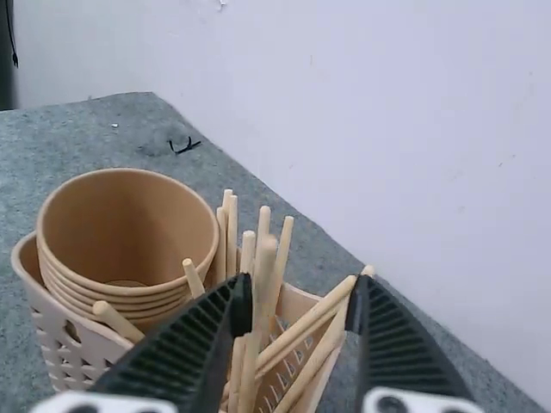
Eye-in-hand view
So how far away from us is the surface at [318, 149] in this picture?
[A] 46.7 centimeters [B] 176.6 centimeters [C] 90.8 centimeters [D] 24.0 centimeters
A
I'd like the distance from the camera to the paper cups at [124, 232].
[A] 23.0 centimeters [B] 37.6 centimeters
A
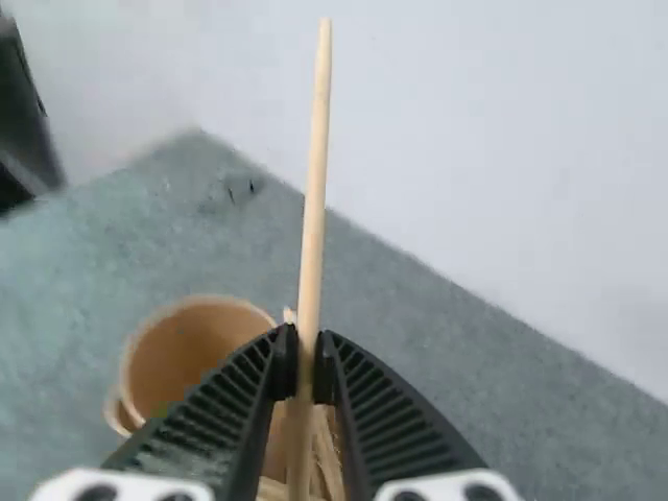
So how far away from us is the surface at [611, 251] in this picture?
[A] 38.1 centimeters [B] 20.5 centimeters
A
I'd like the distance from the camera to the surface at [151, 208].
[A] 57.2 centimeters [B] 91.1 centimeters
A
